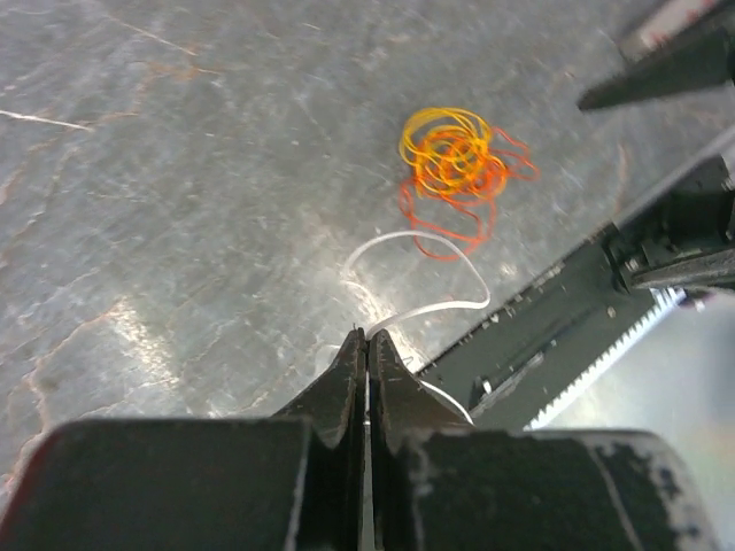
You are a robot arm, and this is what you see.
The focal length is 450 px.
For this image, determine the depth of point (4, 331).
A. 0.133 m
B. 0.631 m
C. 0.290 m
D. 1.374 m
C
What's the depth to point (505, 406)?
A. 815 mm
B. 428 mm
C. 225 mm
B
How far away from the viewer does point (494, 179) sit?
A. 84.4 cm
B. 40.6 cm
B
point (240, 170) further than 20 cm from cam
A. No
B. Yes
B
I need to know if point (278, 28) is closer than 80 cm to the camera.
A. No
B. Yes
B
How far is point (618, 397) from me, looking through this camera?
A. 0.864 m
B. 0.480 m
B
